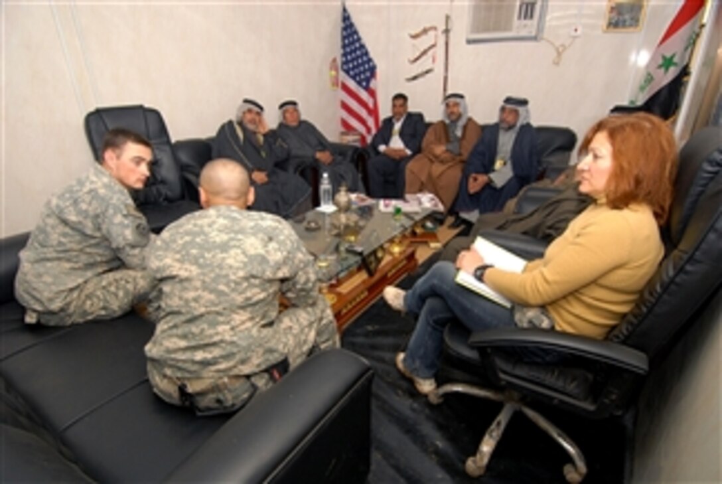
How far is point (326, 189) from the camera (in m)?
2.764
